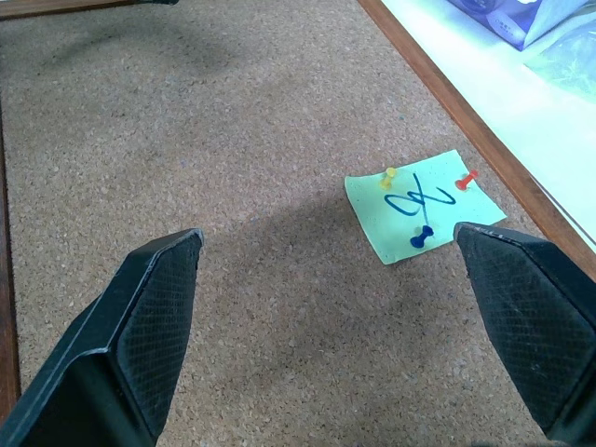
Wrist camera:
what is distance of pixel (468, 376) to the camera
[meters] 0.153m
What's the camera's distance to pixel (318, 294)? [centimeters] 16.5cm
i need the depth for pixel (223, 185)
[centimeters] 18.9cm
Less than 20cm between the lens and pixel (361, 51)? no
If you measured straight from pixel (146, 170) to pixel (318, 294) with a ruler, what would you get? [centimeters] 10.8cm
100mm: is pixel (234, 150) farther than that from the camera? yes
